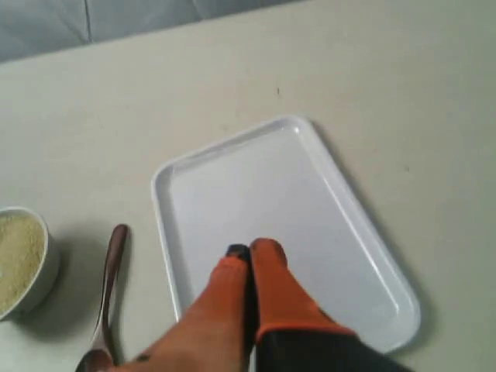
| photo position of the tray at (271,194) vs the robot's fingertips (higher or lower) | higher |
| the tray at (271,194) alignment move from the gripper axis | right: 28 mm and down: 94 mm |
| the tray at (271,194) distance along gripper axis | 269 mm |
